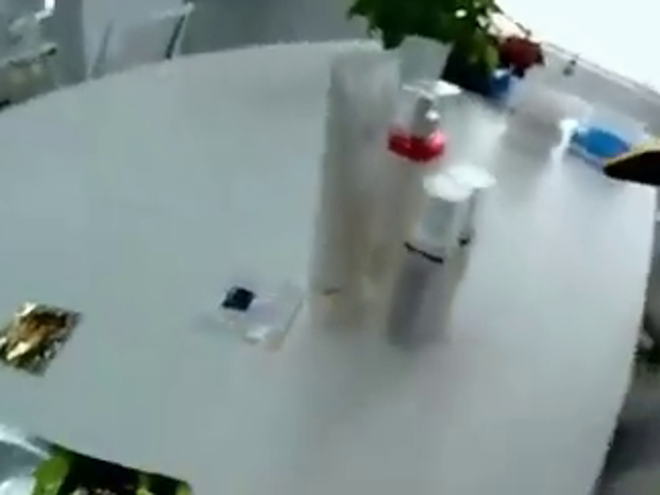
What distance separates the small flat sample at [253, 308] from the camera? A rough figure will do. Answer in a sentence.
That's 321 mm.
Camera distance of the plant at [436, 7]? A rough figure will do. Tell me briefly.
Somewhere near 845 mm.
Compute the norm of the vector from the small flat sample at [253, 308] to the plant at [436, 7]. A rough figure will do. Tell me briefly.
844 mm or so.
Are the camera and the spot at [66, 422] more than 430 mm apart? Answer yes or no.
No
Which one is deeper in the image, the spot at [516, 147] or the spot at [184, 239]? Tell me briefly.
The spot at [516, 147], I'd say.
How far into the scene is the spot at [654, 369], counting from the camera? A rough figure will do. Tell me briefly.
Estimated at 1202 mm.
